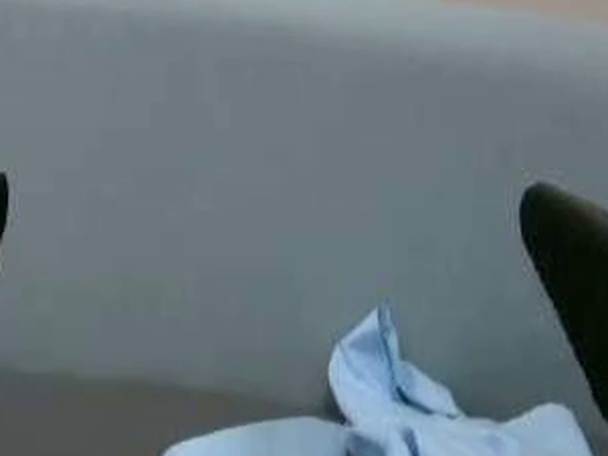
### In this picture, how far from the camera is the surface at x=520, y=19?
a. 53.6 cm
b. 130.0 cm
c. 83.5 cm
c

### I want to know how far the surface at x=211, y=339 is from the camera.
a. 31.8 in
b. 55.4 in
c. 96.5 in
a

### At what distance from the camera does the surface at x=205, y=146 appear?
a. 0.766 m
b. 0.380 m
a

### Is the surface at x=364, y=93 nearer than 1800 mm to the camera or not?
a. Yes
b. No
a

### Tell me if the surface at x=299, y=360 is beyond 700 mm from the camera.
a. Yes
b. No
a

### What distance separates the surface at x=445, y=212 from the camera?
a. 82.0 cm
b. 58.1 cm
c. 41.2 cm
a

